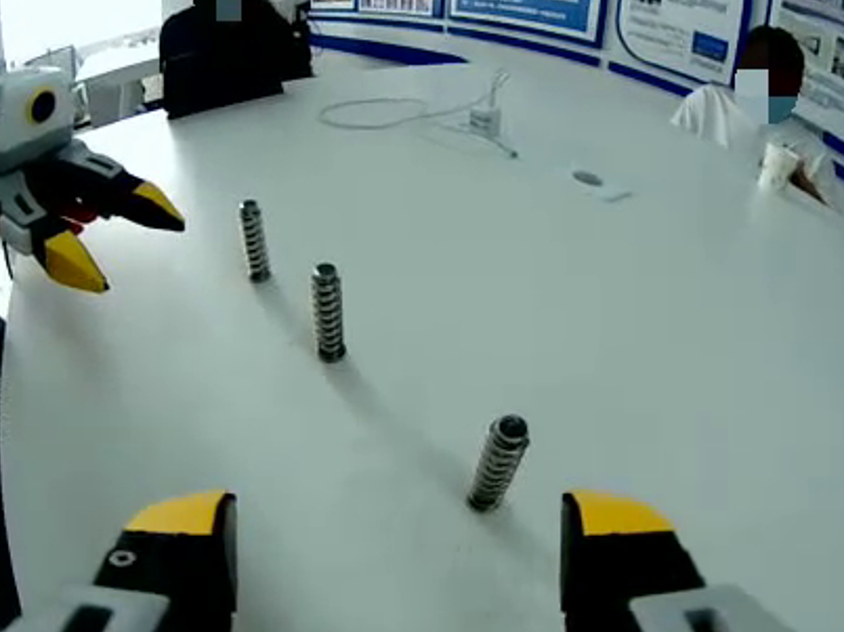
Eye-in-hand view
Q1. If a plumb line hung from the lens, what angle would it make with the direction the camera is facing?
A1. approx. 49 deg

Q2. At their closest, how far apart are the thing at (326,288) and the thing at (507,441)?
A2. approx. 104 mm

